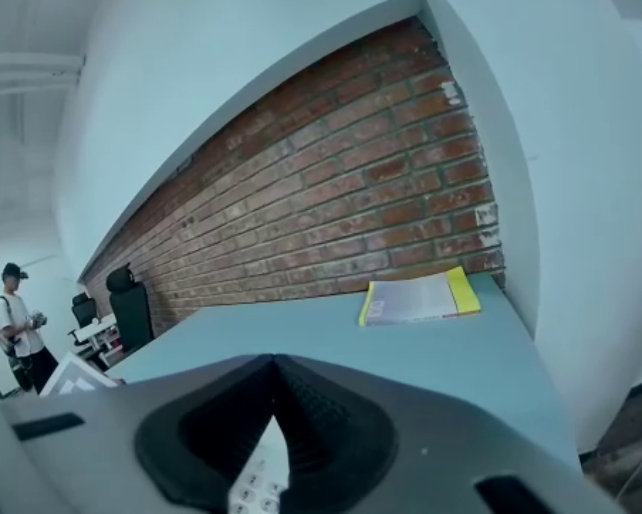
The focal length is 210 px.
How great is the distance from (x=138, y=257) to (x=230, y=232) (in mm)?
1030

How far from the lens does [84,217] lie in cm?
121.4

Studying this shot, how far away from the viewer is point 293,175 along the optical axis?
629 millimetres

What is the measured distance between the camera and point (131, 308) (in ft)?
3.511

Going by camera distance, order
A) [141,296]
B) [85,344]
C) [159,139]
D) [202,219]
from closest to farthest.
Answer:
[159,139]
[202,219]
[141,296]
[85,344]

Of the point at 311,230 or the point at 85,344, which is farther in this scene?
the point at 85,344

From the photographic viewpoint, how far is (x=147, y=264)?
3.830 ft

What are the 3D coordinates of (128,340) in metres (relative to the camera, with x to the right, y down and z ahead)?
(-1.331, 0.616, 1.085)

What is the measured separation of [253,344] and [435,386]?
0.454m

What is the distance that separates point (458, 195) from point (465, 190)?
0.021 m

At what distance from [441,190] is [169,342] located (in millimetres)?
1049

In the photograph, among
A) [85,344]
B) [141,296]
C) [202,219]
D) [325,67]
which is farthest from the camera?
[85,344]

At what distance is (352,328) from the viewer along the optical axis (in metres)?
0.504

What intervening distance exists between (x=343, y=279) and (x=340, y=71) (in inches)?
23.80

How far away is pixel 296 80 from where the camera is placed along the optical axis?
1.695 ft

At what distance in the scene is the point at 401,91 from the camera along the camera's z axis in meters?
0.457

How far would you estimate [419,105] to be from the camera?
45.7cm

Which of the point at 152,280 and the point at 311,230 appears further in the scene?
the point at 152,280

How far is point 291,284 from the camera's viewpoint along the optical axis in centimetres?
76.6

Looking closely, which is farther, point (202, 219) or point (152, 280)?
point (152, 280)

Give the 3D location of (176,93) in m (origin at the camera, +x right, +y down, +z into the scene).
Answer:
(-0.458, -0.562, 0.504)

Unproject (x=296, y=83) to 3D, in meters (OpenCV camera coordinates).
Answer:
(-0.052, -0.508, 0.520)

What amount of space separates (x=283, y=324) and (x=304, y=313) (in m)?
0.075
